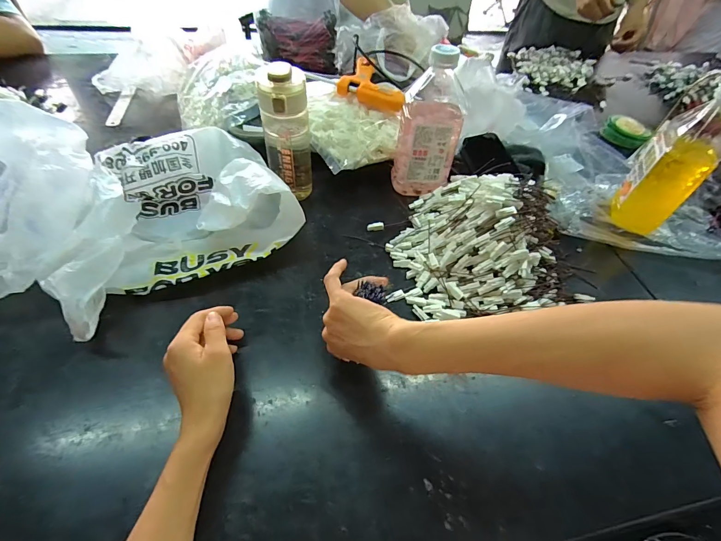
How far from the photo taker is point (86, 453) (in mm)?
343

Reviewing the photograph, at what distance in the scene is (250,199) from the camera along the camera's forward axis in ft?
1.446

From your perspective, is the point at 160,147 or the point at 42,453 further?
the point at 160,147

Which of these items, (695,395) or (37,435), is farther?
(37,435)

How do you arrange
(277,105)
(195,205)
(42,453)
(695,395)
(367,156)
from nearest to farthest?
(695,395), (42,453), (277,105), (195,205), (367,156)

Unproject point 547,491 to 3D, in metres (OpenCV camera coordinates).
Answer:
(0.186, 0.220, 0.351)

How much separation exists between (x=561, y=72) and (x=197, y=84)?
1004 mm

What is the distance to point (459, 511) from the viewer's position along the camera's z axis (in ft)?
1.089

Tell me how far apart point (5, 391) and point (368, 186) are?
549 millimetres

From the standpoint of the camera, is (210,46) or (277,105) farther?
(210,46)

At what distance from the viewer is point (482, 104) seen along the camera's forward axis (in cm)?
70.8

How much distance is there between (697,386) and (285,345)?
0.361m

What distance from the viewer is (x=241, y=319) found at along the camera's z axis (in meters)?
0.441

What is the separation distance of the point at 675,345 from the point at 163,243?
54.2cm

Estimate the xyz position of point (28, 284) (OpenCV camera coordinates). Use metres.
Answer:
(-0.384, 0.016, 0.410)

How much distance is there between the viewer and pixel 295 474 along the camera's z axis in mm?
348

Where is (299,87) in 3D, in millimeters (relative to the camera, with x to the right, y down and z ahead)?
(-84, -251, 486)

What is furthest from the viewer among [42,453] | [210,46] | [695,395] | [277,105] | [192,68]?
[210,46]

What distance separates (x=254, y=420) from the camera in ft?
1.219

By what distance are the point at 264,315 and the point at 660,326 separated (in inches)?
15.29

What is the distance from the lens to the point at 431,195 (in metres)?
0.594

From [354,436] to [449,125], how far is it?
0.450 metres

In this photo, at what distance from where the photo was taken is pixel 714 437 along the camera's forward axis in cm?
20.2
